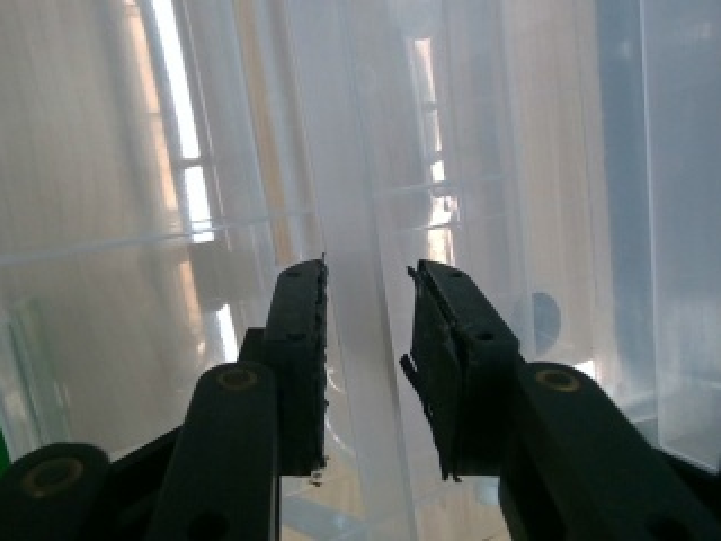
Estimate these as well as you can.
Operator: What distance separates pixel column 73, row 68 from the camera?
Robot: Looks like 22.3 centimeters.
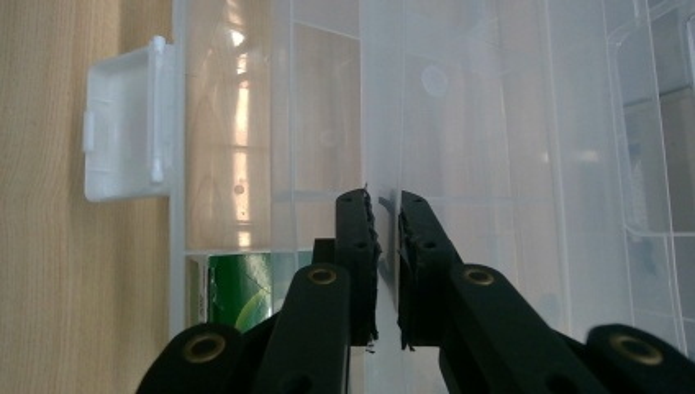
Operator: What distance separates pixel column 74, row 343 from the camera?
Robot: Looks like 19.7 centimeters.
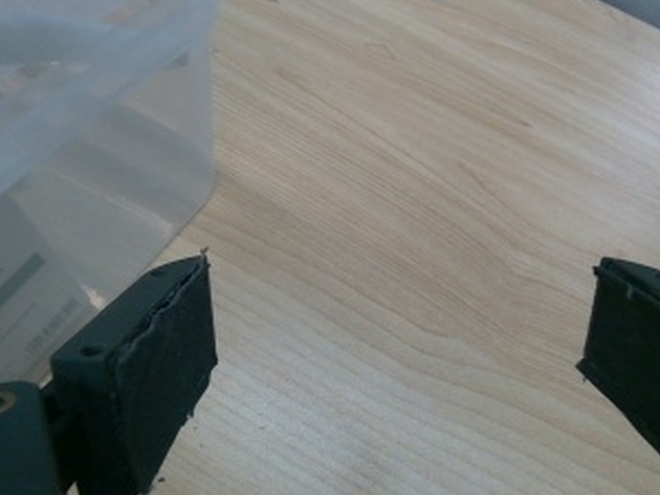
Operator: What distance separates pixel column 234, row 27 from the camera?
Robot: Looks like 28.4 centimeters.
